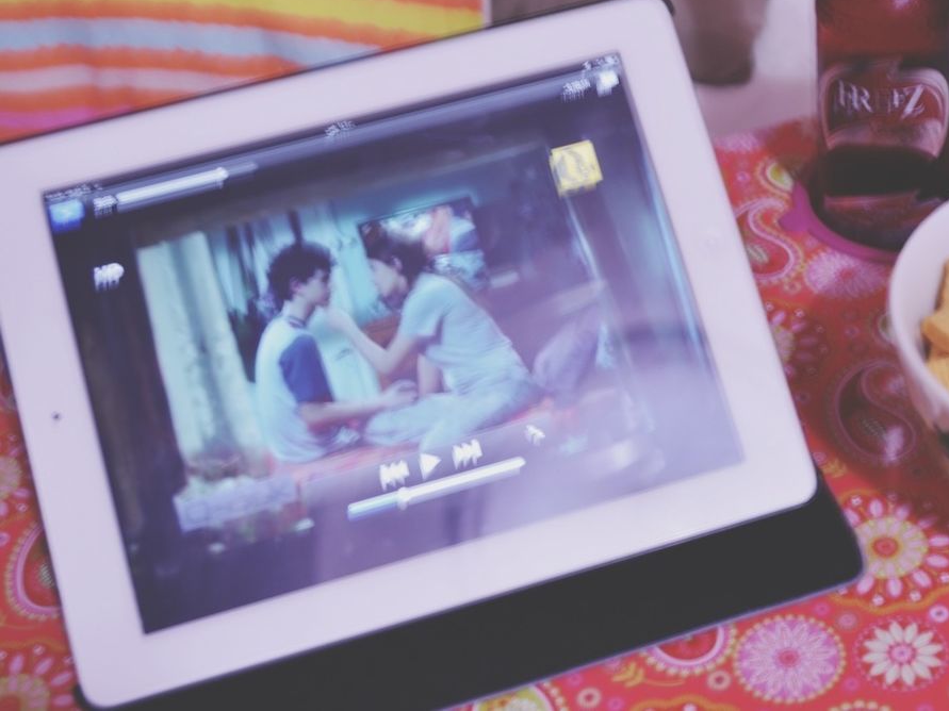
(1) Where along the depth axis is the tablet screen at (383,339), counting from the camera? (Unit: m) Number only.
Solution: 0.614
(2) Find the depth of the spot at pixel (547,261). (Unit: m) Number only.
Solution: 0.625
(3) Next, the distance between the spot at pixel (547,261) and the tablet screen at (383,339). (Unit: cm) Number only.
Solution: 5.9
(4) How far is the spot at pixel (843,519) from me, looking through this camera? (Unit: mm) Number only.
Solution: 624
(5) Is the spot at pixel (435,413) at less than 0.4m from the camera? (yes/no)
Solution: No.
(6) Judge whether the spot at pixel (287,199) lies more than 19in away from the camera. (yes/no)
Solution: Yes.
